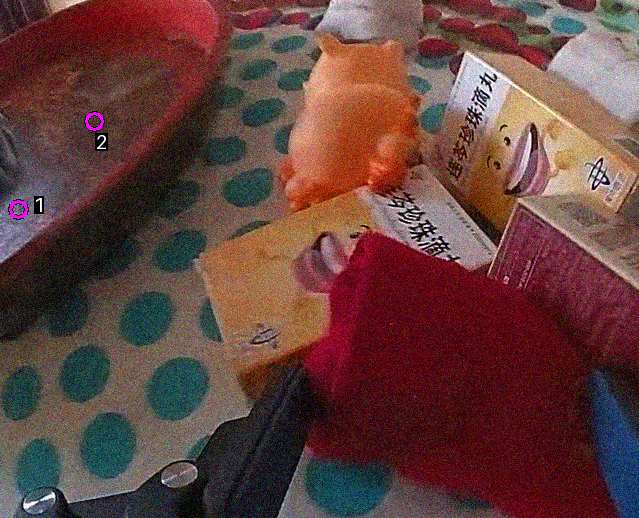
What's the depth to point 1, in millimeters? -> 262 mm
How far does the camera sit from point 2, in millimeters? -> 303 mm
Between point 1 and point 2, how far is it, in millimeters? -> 77 mm
